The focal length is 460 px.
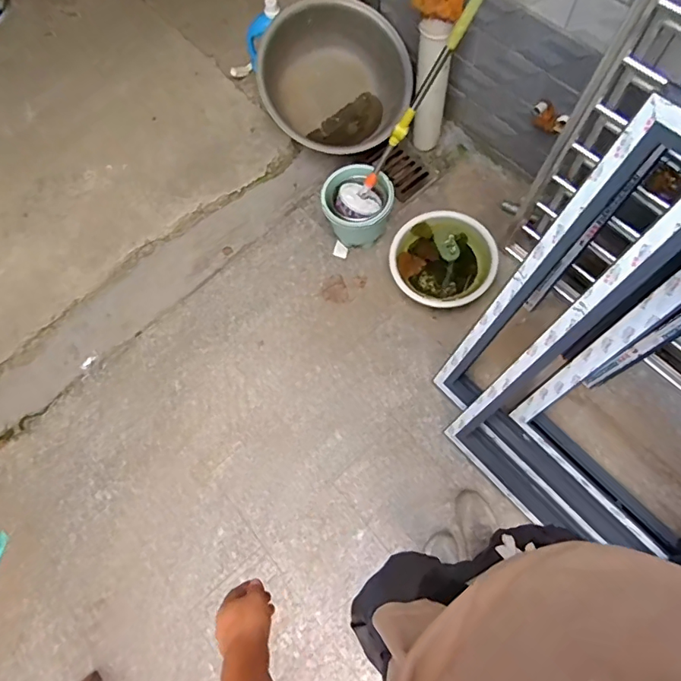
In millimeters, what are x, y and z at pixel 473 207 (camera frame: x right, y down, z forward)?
(515, -515, 1788)

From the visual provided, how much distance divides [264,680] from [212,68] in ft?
7.318

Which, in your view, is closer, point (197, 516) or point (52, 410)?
point (197, 516)

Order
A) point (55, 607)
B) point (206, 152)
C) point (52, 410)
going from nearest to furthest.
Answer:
1. point (55, 607)
2. point (52, 410)
3. point (206, 152)

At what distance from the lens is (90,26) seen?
2.168 m

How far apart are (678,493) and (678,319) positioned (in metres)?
0.626

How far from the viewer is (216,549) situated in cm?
145.0

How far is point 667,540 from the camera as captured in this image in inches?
51.92

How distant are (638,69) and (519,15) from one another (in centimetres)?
47.0

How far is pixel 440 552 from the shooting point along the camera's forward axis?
4.526 feet

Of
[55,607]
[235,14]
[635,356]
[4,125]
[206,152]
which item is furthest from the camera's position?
[235,14]

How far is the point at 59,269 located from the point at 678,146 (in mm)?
1949

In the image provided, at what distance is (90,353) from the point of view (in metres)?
1.686

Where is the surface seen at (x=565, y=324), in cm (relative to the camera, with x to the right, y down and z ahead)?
(47.4, -3.4, 97.1)

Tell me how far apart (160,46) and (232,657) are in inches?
95.01

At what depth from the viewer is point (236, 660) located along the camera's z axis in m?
0.520

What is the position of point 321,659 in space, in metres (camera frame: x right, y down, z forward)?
(-0.054, 0.932, 1.346)

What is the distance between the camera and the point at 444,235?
1652 mm

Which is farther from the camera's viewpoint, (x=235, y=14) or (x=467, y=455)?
(x=235, y=14)

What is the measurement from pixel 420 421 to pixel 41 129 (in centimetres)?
203.5

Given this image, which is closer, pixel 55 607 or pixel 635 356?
pixel 635 356

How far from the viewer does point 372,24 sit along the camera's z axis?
69.15 inches

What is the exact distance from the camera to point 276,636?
4.467ft
